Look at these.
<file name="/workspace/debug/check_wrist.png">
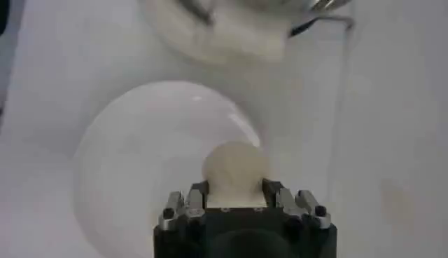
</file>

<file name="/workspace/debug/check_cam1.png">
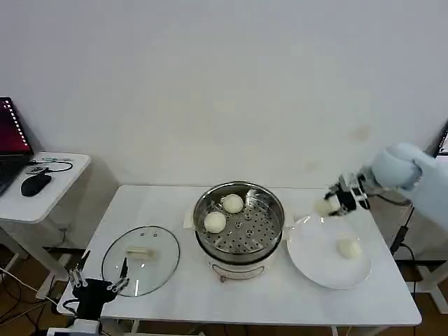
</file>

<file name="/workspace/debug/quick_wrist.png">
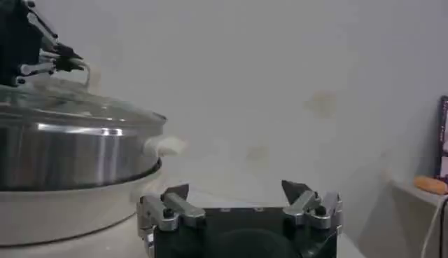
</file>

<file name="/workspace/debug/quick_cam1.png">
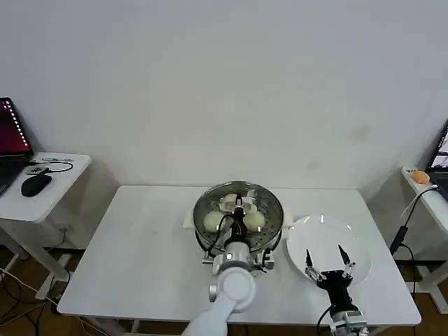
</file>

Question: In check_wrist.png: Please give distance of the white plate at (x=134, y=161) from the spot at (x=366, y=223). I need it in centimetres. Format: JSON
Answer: {"answer_cm": 53.5}

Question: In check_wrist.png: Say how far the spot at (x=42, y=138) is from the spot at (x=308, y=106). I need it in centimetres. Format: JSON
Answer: {"answer_cm": 47.4}

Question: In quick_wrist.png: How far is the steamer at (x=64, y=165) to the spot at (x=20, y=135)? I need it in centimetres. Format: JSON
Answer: {"answer_cm": 4.2}

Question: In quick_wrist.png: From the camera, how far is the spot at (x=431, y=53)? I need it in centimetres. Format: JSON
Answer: {"answer_cm": 61.7}

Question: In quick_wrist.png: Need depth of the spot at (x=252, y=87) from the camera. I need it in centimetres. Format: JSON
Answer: {"answer_cm": 63.8}

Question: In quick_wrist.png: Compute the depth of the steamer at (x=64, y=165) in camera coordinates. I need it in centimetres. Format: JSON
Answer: {"answer_cm": 21.6}

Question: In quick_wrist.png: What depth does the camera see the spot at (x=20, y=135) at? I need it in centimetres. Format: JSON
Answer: {"answer_cm": 19.3}

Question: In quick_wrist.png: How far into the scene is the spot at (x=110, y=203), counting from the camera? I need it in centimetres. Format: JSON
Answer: {"answer_cm": 26.0}

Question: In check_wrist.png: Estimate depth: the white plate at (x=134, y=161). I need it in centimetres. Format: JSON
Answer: {"answer_cm": 36.2}

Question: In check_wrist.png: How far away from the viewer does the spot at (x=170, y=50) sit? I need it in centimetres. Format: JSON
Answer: {"answer_cm": 38.8}

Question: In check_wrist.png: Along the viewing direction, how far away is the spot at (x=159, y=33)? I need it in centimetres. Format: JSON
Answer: {"answer_cm": 38.2}

